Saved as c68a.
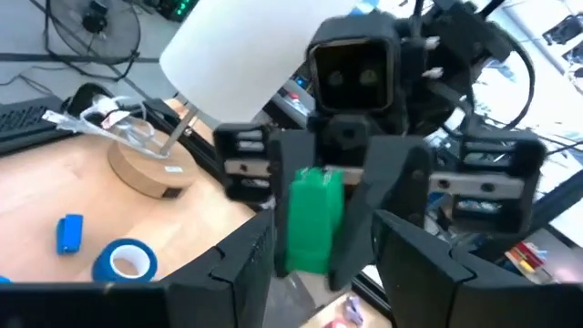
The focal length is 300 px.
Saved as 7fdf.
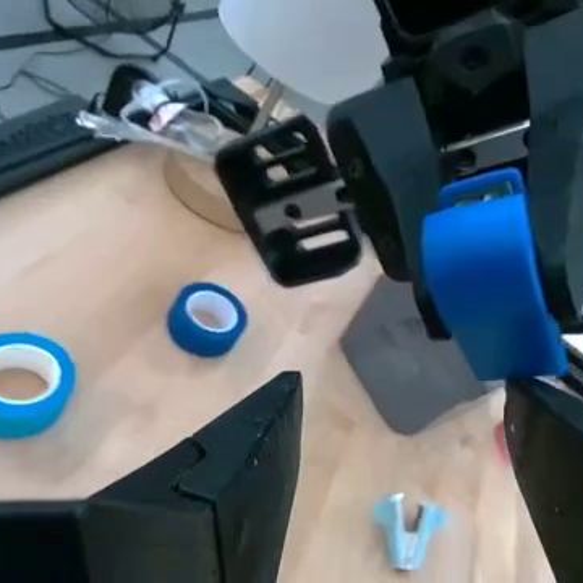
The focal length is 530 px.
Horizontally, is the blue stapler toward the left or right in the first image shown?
left

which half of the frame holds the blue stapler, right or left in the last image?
right

